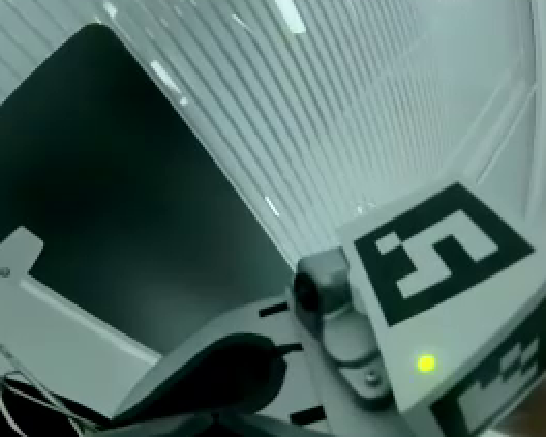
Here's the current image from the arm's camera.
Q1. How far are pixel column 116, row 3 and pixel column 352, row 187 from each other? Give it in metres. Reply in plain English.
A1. approx 0.472 m

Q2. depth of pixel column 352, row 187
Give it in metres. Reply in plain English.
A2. About 0.596 m from the camera.

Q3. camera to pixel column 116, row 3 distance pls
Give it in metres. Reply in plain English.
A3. The depth is 0.270 m.

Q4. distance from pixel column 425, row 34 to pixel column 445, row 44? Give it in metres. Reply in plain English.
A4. Looks like 0.099 m.

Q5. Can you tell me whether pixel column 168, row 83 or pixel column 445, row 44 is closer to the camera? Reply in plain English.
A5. Pixel column 168, row 83 is closer.

